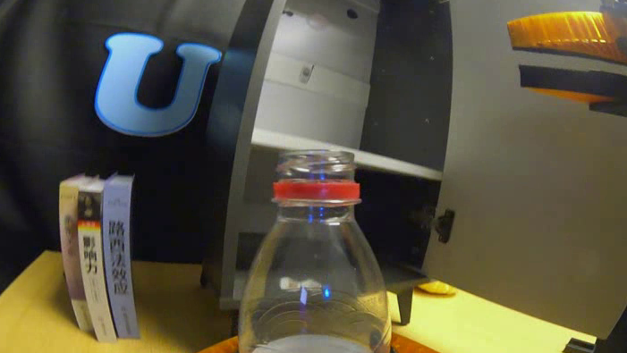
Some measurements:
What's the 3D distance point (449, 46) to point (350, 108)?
around 28.8 cm

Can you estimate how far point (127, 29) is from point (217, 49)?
around 26.7 cm

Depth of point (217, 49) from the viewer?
around 66.3 cm

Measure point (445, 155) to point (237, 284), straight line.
around 40.9 cm

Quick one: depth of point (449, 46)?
around 47.7 cm

